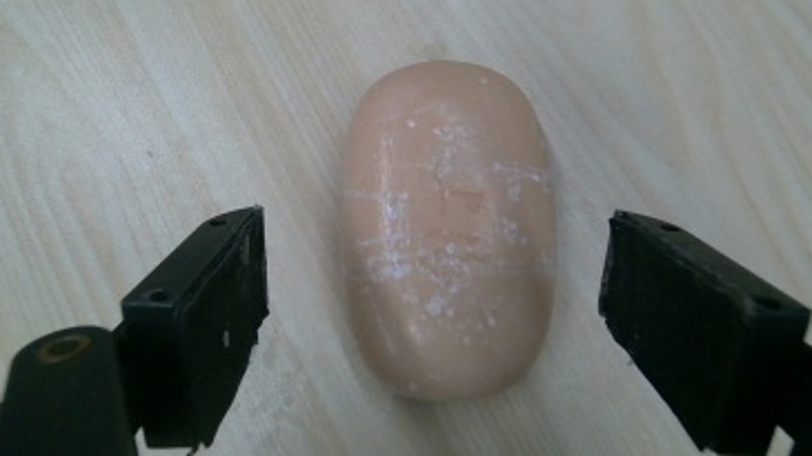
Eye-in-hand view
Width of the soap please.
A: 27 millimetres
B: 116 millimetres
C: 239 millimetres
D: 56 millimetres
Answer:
D
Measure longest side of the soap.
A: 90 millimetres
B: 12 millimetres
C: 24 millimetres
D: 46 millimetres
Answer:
A
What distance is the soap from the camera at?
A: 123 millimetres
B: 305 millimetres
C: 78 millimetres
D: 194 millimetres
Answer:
A
